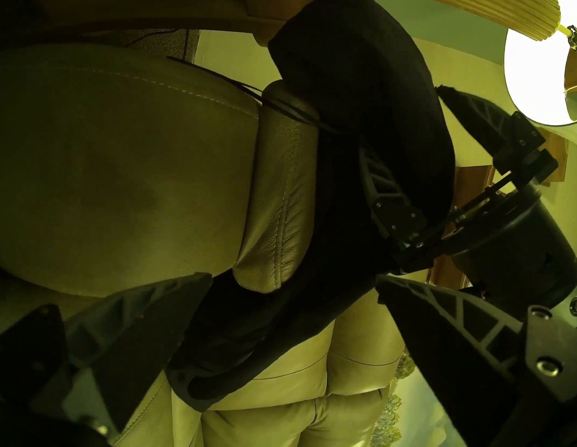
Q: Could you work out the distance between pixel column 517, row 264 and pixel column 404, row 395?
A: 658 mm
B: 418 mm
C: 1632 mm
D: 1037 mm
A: C
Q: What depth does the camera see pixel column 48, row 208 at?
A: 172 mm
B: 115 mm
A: B
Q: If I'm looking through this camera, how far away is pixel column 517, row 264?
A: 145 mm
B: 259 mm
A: A
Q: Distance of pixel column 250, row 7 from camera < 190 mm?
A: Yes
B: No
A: B
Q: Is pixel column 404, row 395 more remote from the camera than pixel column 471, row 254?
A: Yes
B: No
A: A
